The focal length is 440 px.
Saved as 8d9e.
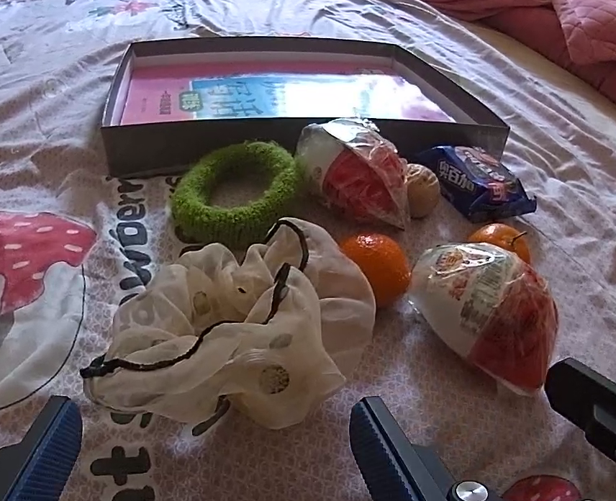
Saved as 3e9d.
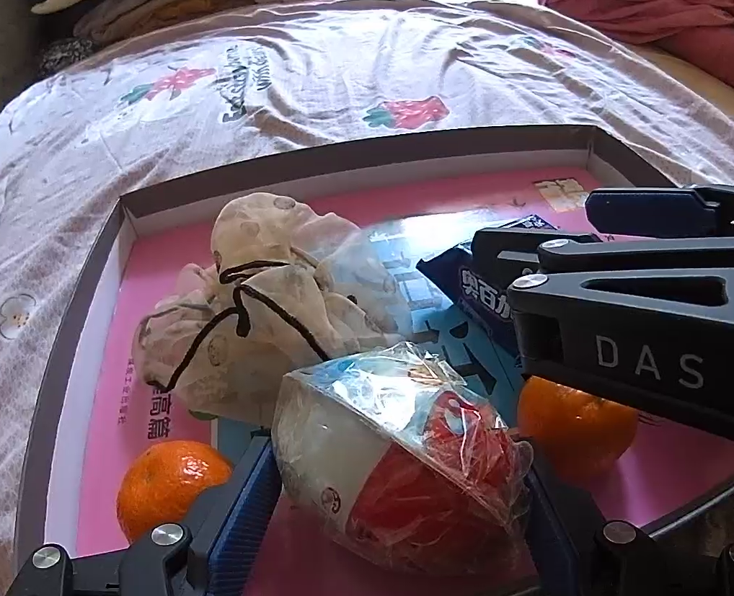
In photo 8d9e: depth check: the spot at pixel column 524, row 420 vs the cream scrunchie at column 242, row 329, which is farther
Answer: The spot at pixel column 524, row 420.
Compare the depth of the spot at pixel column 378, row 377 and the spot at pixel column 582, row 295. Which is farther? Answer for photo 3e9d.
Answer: The spot at pixel column 378, row 377.
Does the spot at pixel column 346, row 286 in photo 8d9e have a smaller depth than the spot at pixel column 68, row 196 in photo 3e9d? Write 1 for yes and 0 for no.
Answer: 1
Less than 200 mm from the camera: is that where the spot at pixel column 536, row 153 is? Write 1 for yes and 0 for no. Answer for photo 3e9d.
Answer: 0
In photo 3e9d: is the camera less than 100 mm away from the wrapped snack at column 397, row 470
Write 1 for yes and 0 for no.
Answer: 1
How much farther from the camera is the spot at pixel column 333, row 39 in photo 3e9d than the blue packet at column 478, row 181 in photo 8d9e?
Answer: 230 mm.
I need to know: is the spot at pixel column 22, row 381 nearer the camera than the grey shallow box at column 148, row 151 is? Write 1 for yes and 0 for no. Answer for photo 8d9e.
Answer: 1
